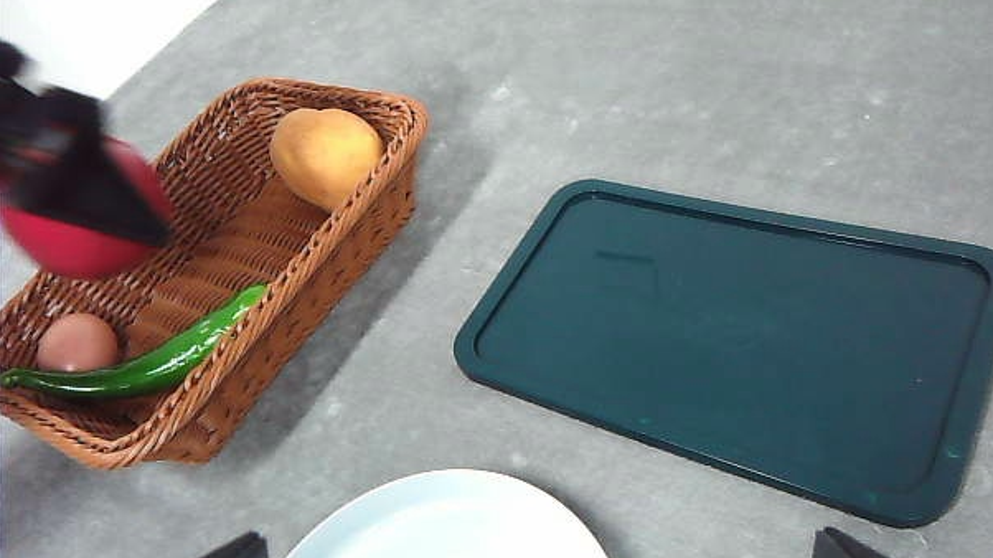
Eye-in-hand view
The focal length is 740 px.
> State whether the gripper appears to the left or right of the basket at (353, 205) in the photo.
right
> To get the pepper to the basket at (353, 205), which way does it have to go in the frame: down or up?
up
> When the pepper is moved to the basket at (353, 205), does it go right or left in the photo?
right
> Does a forward translation of 0.2 m carry the gripper's fingertips past the point level with the basket at (353, 205)? Write 1 for yes and 0 for no.
0
